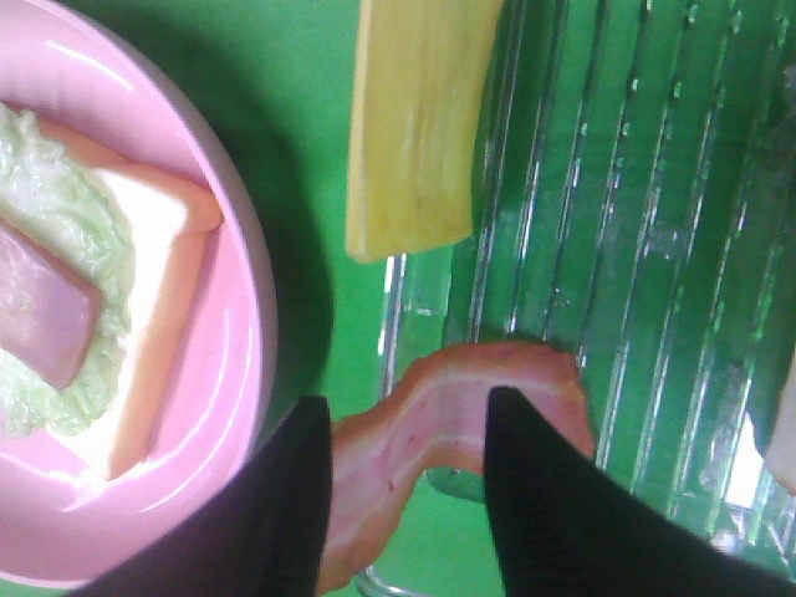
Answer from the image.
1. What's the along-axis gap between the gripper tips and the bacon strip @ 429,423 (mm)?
55 millimetres
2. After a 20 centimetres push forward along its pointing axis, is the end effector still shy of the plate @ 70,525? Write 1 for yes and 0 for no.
0
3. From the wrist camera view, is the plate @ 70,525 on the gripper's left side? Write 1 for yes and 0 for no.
1
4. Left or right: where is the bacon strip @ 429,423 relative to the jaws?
right
